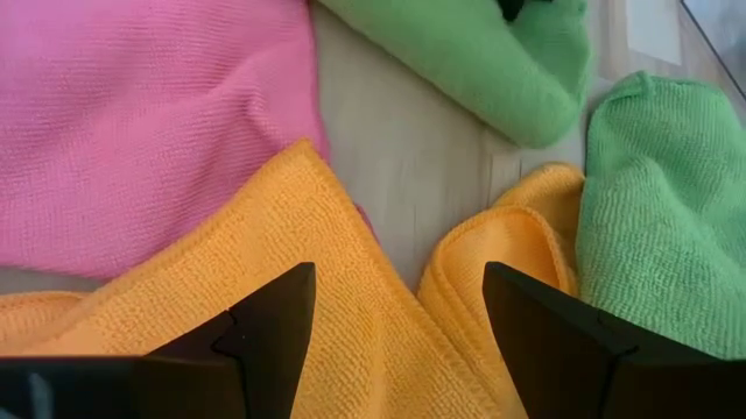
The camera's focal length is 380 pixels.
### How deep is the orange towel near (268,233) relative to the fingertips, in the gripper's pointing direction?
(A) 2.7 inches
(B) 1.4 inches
B

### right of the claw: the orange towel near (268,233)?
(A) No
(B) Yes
A

